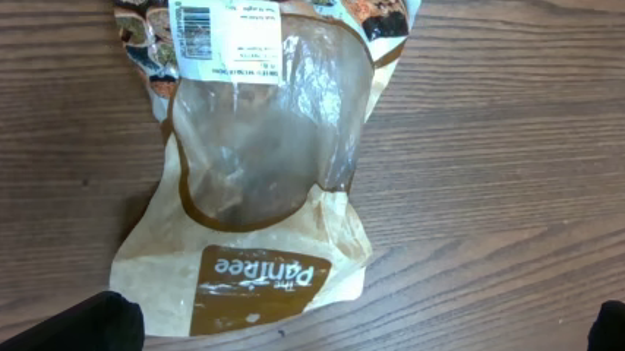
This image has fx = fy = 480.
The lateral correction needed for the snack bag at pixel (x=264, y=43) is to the left.
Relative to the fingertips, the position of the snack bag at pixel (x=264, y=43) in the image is higher.
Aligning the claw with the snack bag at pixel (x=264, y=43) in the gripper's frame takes 4.5 centimeters left and 2.2 centimeters up.
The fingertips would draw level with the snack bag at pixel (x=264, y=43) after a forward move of 14.8 centimeters.
